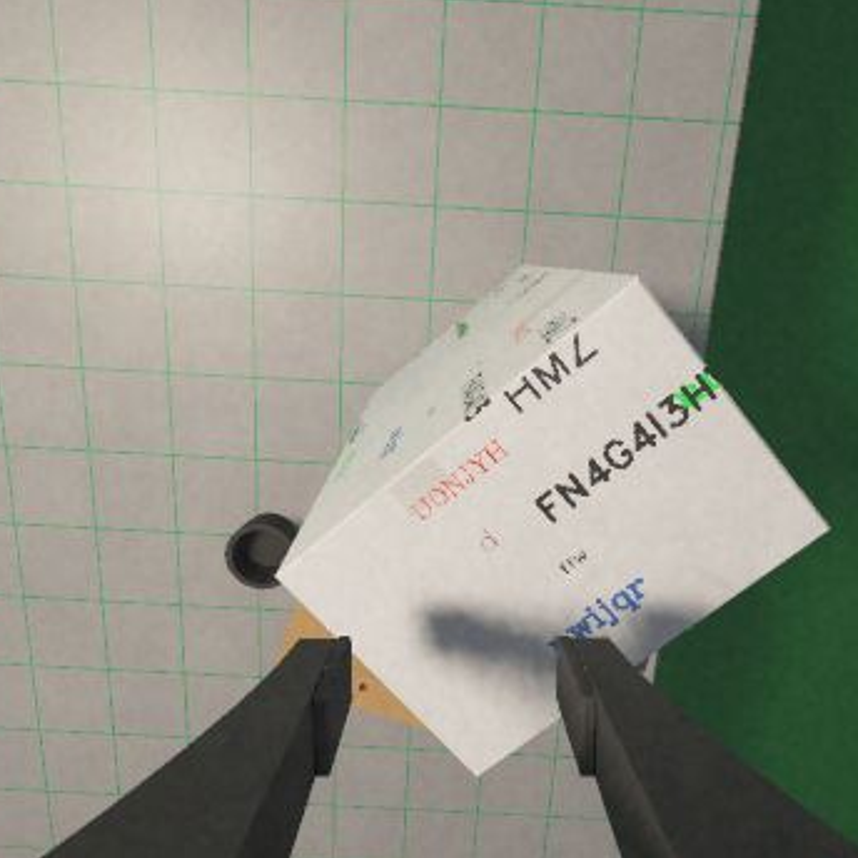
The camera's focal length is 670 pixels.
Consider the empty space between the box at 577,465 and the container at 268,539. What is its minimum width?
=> 3.4 inches
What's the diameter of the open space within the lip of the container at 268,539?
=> 1.3 inches
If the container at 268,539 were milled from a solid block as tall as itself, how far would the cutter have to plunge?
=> 0.7 inches
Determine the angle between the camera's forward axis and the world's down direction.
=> 14 degrees
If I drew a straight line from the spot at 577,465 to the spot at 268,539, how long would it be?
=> 10.9 inches
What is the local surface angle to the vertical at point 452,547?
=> 90 degrees
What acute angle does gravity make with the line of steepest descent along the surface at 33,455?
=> 90 degrees
